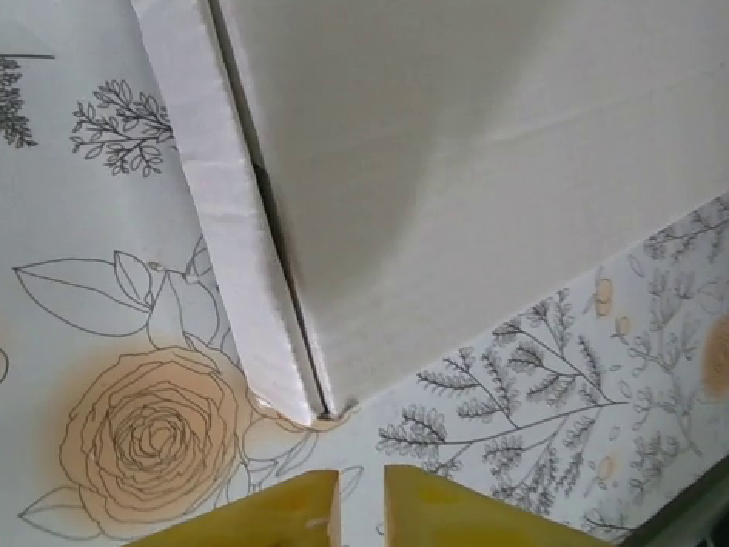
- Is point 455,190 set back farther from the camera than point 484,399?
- No
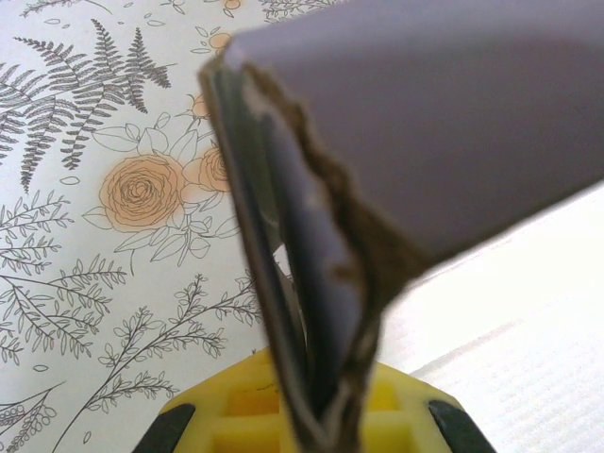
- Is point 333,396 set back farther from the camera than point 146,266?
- No
